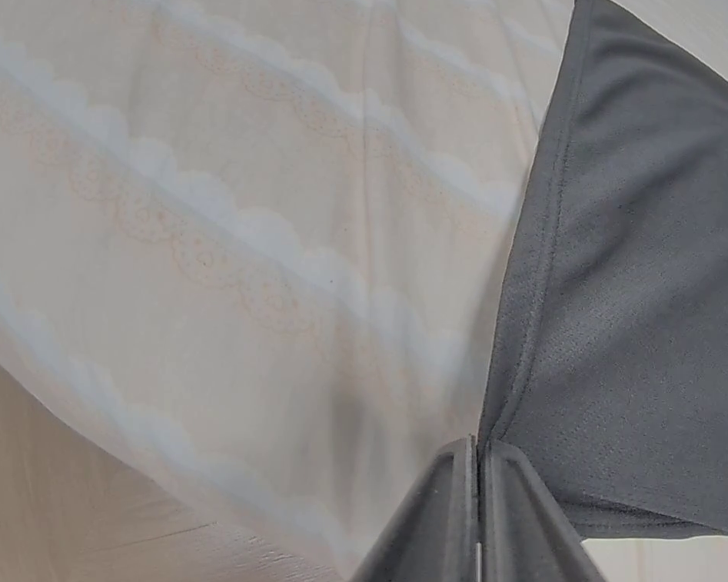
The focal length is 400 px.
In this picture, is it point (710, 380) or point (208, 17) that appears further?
point (208, 17)

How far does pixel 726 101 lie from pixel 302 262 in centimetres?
39.0

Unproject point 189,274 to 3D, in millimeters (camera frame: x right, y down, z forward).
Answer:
(-59, -5, 134)

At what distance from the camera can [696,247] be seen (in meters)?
0.165

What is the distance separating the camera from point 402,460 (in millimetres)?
125

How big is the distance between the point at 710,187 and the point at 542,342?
0.183 metres

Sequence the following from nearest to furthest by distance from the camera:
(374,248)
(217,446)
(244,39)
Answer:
(217,446)
(374,248)
(244,39)

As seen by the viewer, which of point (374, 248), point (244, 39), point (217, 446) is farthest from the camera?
point (244, 39)

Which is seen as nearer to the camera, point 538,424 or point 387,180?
point 538,424

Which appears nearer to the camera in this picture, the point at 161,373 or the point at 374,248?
the point at 161,373

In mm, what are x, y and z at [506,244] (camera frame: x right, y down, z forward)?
(59, -19, 159)

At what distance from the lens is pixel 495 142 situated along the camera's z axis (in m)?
0.179

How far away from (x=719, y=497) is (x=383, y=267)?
0.583 ft

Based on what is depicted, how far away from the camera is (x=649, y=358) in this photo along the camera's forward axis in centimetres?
14.0

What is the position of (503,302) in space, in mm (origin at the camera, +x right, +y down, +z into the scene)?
(51, 5, 142)

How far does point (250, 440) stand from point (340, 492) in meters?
0.032

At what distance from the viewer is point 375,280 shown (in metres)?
0.143

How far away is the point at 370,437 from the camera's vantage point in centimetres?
12.7

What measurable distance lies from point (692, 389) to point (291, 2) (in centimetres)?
28.2

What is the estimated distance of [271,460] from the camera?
0.407 ft

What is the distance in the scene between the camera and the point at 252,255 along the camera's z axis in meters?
0.140

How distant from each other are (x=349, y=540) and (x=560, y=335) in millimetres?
104

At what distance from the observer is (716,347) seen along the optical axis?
14.4 centimetres
